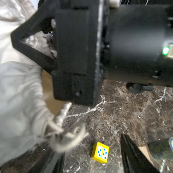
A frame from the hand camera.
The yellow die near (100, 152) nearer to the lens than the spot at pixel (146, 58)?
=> no
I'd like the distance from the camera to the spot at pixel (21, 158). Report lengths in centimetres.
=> 20.5cm
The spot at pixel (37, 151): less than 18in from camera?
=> yes
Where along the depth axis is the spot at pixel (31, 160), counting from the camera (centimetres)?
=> 20.6cm
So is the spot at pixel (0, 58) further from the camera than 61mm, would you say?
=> yes
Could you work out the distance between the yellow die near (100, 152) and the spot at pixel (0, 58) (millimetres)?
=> 227mm
